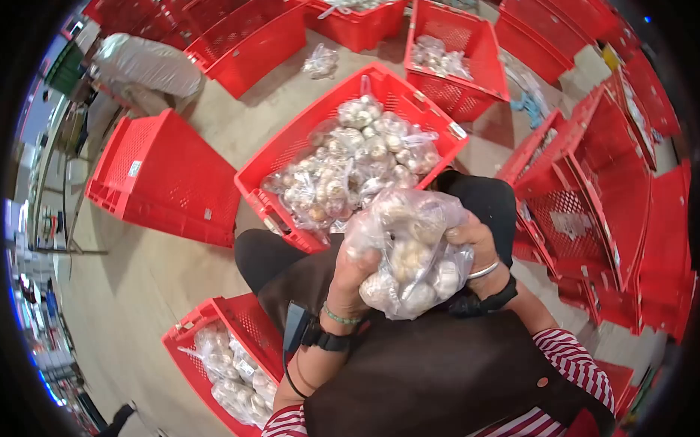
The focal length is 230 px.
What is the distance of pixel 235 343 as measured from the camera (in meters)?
0.653

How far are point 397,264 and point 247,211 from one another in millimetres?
883

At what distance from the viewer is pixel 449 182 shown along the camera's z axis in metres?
0.914

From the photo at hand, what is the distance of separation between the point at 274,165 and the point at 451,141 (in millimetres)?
582

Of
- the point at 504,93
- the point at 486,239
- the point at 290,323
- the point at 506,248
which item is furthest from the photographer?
the point at 504,93

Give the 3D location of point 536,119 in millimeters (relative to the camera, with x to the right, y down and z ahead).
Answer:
(1015, -549, 854)

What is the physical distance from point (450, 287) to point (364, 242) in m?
0.123

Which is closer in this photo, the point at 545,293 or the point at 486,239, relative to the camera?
the point at 486,239

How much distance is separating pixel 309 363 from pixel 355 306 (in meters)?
0.112

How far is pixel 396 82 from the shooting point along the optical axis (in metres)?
0.650

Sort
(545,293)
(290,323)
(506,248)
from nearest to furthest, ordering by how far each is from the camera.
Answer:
(290,323) → (506,248) → (545,293)

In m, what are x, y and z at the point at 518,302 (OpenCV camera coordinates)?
(0.245, 0.124, 0.251)

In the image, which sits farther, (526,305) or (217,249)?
(217,249)

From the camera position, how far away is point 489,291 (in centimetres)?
27.1

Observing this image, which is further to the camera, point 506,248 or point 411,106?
point 411,106

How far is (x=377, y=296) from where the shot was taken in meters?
0.239

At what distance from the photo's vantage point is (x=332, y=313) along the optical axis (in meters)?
0.279

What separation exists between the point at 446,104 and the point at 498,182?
57.6 centimetres

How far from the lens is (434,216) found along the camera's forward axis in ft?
0.753

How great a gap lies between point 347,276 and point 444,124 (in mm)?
604

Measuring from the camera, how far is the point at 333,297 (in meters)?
0.271

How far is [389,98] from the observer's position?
776 millimetres

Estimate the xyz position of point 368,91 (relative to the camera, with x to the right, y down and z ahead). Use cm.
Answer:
(6.4, -45.1, 72.2)
